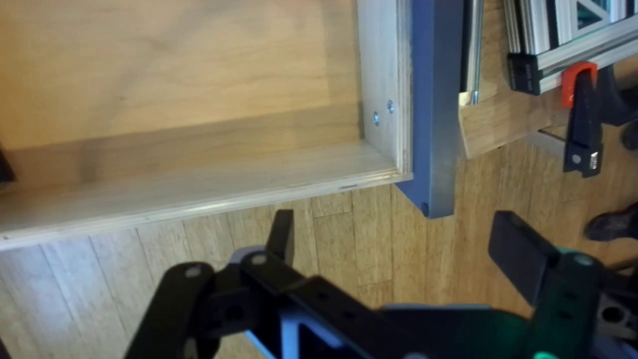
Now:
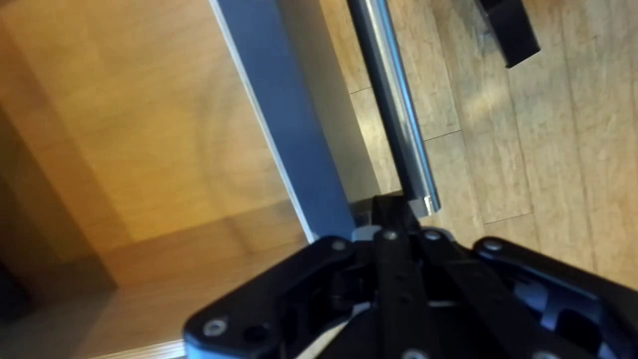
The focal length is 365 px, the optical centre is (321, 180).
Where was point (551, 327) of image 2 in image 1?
on the gripper
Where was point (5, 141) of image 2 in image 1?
out of view
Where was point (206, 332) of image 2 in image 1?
on the gripper
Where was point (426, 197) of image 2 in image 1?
moved
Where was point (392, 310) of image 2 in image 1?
on the gripper
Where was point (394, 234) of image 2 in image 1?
on the gripper
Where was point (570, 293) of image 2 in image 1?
on the gripper
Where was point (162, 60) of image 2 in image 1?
out of view
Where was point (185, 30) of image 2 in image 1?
out of view
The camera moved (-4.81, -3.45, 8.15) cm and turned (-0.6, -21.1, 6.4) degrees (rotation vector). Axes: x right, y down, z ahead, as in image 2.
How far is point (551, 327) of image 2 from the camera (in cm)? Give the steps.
In image 1: it moves with the camera, so can't triangulate
Estimated depth ≈ 10.3 cm
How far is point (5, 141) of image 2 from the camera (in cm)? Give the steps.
In image 1: out of view, so can't triangulate
Estimated depth ≈ 27.6 cm
